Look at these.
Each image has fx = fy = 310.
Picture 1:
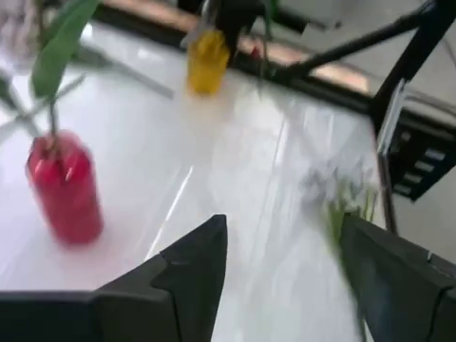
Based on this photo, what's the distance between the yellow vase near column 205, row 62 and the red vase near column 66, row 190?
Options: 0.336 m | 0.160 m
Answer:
0.336 m
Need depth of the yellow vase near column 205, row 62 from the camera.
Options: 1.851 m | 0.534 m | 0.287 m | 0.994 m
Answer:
0.534 m
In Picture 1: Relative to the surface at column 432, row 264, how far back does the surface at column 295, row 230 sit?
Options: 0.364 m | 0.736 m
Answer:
0.364 m
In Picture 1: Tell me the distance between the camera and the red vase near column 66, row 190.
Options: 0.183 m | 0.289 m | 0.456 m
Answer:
0.289 m
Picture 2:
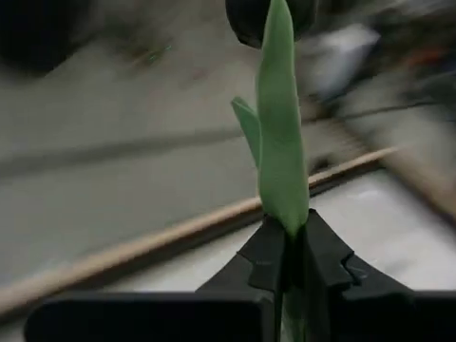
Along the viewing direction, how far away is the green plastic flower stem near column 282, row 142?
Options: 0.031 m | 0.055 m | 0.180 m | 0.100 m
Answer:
0.100 m
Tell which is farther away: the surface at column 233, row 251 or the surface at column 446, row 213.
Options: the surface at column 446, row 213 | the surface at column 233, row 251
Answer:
the surface at column 446, row 213
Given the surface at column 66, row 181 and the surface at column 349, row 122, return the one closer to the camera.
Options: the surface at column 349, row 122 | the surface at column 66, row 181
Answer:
the surface at column 66, row 181
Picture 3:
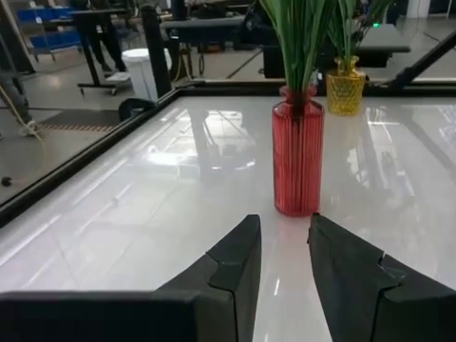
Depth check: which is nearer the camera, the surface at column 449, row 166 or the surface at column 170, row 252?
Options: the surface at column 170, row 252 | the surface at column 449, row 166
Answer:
the surface at column 170, row 252
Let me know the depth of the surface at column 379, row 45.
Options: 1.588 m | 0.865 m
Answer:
0.865 m
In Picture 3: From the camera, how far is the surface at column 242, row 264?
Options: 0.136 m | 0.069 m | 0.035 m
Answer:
0.069 m
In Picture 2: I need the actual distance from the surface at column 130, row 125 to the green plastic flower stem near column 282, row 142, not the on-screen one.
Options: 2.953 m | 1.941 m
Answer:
1.941 m
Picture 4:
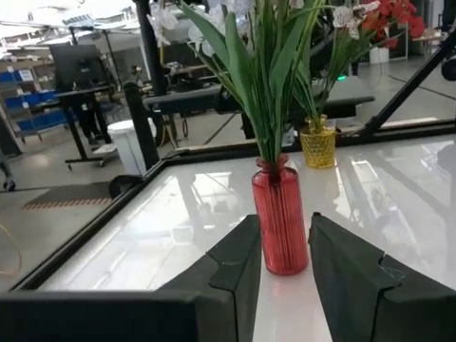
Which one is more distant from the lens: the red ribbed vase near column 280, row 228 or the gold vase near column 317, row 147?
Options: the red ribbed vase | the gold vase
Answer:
the gold vase
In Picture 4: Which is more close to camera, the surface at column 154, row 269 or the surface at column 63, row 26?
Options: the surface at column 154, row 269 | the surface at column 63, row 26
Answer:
the surface at column 154, row 269
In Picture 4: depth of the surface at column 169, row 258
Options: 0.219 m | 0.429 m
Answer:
0.429 m
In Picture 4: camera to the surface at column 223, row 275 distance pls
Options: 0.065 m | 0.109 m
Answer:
0.065 m
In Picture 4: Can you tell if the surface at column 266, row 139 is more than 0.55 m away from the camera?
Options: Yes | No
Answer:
No
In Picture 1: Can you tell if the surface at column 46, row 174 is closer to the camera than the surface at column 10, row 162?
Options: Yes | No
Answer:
Yes
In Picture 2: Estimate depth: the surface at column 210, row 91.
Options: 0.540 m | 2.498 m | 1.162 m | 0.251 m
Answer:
2.498 m
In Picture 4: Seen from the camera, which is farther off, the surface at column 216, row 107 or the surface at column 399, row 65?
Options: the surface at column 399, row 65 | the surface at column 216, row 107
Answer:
the surface at column 399, row 65
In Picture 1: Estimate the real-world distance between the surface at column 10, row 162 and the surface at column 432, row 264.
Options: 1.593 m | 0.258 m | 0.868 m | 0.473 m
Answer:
0.473 m
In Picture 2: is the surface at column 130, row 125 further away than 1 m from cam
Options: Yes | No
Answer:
Yes
